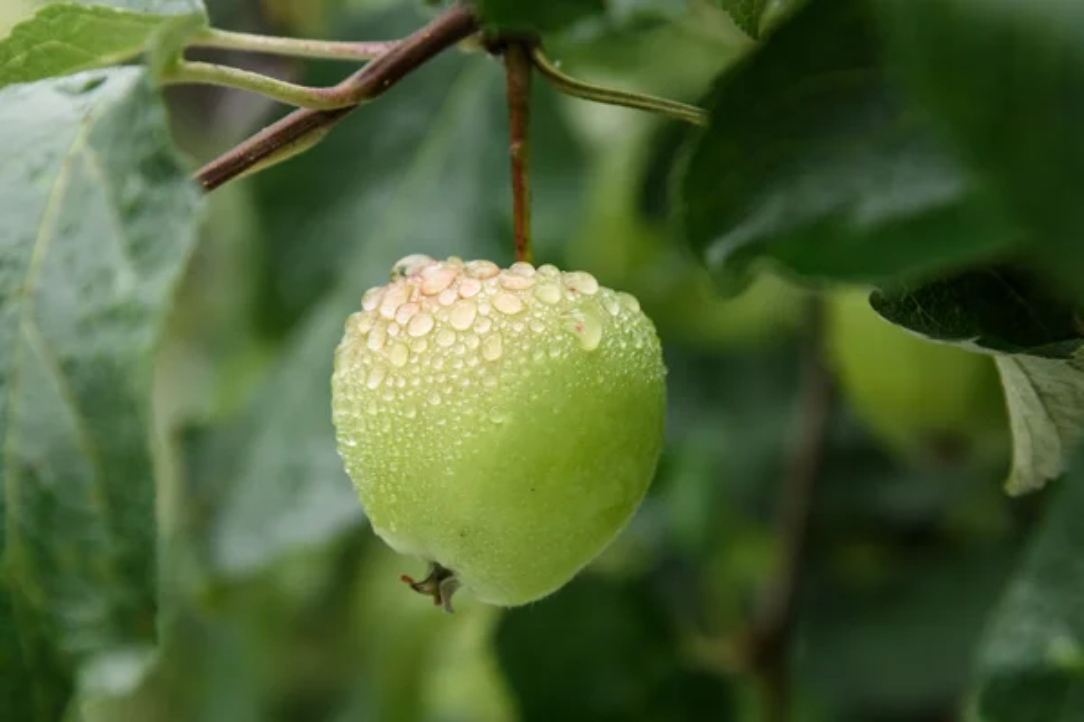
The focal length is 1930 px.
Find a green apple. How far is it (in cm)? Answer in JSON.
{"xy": [499, 419], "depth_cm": 25.0}
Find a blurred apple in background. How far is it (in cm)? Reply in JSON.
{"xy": [915, 385], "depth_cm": 42.5}
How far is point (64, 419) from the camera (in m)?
0.24
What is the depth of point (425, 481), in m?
0.25
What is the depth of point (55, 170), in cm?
24.4
